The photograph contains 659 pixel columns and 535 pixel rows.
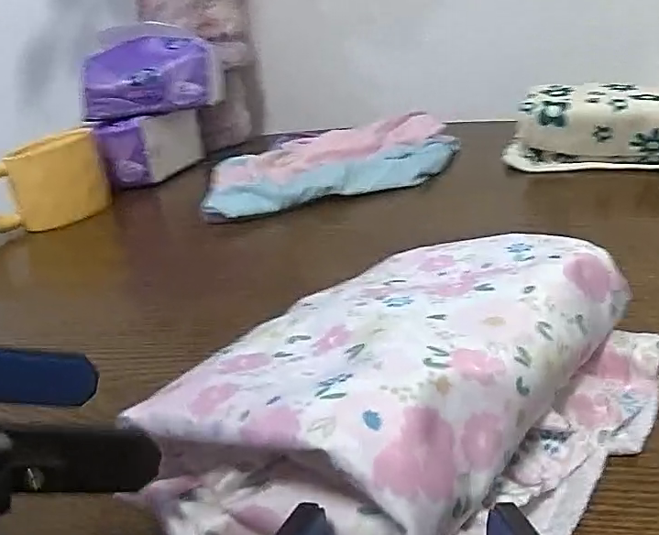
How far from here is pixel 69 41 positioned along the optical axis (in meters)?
0.95

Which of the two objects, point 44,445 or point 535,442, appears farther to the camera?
point 535,442

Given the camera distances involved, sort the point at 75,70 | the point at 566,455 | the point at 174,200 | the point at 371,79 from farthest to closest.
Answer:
the point at 75,70 → the point at 371,79 → the point at 174,200 → the point at 566,455

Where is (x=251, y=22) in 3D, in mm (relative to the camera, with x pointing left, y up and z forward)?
(105, 316, 841)

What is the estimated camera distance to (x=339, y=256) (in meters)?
0.42

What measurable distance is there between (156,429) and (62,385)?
0.05 meters

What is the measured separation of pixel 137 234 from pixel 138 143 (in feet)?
0.53

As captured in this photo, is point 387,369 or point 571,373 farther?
point 571,373

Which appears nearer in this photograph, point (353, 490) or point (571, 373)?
point (353, 490)

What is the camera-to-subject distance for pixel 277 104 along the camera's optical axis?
87.2cm

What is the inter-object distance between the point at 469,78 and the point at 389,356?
649 millimetres

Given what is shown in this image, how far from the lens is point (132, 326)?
377 millimetres

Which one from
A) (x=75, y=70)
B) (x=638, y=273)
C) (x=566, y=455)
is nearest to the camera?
(x=566, y=455)

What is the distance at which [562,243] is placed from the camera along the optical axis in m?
0.26

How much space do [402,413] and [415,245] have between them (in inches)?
10.53

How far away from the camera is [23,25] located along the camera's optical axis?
0.97 meters

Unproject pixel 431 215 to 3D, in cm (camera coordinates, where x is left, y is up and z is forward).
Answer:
(-7.0, 3.6, 47.0)

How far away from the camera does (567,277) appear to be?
23.1 cm

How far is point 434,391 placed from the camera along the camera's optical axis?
172 mm

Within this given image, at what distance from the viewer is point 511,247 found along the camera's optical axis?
0.864 ft

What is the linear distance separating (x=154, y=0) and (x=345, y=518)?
0.72m

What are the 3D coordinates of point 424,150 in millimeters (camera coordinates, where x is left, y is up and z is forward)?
(-81, 103, 590)

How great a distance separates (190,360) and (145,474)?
0.15 metres
